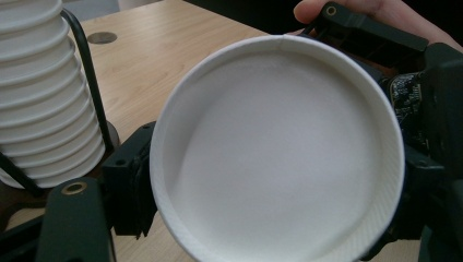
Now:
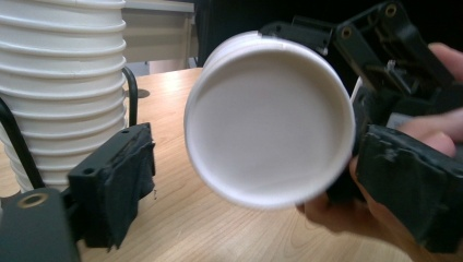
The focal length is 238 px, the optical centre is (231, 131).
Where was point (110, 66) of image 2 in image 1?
[41, 12]
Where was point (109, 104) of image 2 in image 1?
[56, 60]
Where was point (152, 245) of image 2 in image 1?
hidden
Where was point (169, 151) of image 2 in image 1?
[146, 101]
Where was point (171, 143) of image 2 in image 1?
[148, 92]
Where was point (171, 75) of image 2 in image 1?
[141, 11]
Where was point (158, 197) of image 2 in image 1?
hidden
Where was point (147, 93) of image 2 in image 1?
[114, 36]
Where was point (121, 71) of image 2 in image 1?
[61, 16]
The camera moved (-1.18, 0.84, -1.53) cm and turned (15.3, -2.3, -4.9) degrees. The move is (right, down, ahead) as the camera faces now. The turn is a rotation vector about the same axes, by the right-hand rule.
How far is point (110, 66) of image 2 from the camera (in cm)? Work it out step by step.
Match in image 1: (41, 12)
Lens distortion: small
Without the rotation = (41, 12) rotated by (-15.3, 2.3, 4.9) degrees = (80, 73)
Shift in x = 80 − 110 = -30 px
Pixels from centre = 80 − 231 = -151 px
Depth = (focal length × move right − pixels from centre × move ahead) ÷ shift = (238 × (-1.18) − (-151) × (-1.53)) ÷ (-30) = (-280.84 − 231.03) ÷ (-30) = -511.87 ÷ (-30) = 17.1 cm
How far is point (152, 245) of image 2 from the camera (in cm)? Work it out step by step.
Match in image 1: hidden, so can't triangulate
Depth ≈ 20.6 cm
